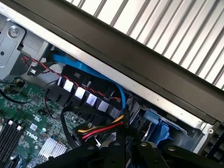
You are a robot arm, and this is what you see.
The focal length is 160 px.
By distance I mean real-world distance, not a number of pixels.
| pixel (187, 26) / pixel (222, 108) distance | 9.2 inches |
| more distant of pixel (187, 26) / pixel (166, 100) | Pixel (187, 26) |
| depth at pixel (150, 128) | 8.6 inches |
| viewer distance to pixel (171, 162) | 3.6 inches |
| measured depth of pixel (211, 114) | 6.1 inches |
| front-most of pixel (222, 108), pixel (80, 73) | Pixel (222, 108) |
